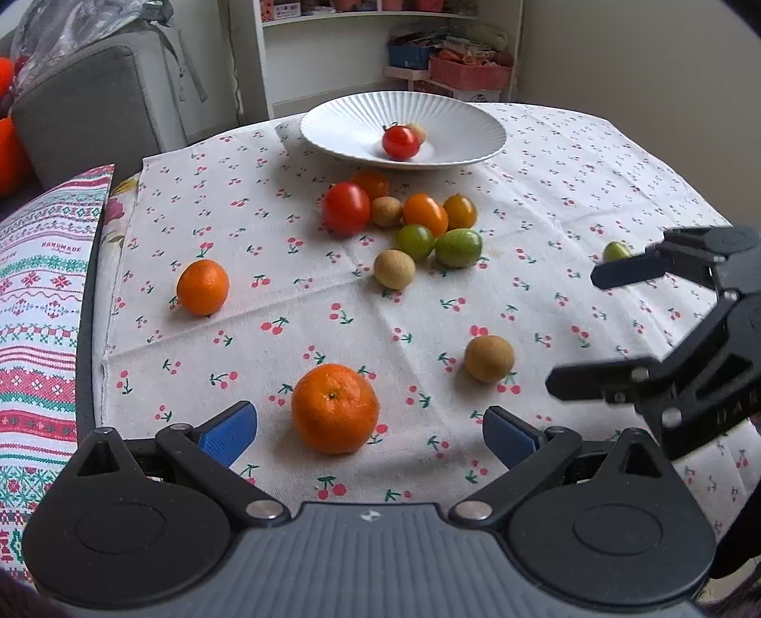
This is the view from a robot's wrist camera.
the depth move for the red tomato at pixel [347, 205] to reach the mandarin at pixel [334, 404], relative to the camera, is closer
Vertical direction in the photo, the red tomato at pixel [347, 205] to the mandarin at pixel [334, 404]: down.
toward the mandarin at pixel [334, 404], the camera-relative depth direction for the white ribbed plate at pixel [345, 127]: closer
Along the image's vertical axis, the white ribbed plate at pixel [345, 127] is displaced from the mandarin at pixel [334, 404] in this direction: up.
